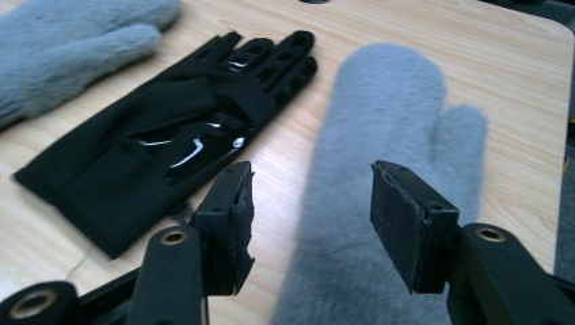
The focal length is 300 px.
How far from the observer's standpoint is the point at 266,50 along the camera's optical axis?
0.229 meters

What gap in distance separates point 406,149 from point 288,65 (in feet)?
0.348

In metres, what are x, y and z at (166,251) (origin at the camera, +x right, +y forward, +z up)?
(-0.026, 0.064, -0.019)

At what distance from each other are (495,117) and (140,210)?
0.251 metres

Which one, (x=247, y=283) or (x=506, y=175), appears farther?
(x=506, y=175)

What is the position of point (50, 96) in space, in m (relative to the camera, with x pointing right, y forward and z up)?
(-0.165, 0.204, 0.046)

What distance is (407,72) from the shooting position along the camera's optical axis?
0.699 feet

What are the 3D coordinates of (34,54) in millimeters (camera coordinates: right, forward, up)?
(-172, 200, 73)

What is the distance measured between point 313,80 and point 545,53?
0.704 ft

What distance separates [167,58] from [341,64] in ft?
0.480

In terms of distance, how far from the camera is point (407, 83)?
207 mm

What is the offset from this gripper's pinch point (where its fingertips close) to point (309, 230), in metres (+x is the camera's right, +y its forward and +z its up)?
(0.003, 0.044, -0.030)

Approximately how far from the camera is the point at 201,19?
11.31 inches

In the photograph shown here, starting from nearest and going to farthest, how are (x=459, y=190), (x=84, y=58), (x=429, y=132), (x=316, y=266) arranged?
1. (x=316, y=266)
2. (x=459, y=190)
3. (x=429, y=132)
4. (x=84, y=58)

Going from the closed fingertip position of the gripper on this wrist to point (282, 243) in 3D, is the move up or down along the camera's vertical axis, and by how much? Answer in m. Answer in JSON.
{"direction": "down", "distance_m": 0.038}

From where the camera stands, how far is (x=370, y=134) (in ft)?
0.607

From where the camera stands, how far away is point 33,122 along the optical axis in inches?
8.12

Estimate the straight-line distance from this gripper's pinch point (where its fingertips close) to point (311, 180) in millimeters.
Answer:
62

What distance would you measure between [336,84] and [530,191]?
0.473ft

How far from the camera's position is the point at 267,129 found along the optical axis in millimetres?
208

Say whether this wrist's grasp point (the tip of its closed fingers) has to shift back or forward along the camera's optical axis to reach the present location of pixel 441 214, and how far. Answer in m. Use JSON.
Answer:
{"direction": "back", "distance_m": 0.043}

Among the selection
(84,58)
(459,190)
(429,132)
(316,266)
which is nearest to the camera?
(316,266)

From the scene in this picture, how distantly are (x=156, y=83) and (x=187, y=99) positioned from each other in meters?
0.032

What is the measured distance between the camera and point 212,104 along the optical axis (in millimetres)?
202

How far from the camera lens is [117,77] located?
23.5cm

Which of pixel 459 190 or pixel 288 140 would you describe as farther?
pixel 288 140
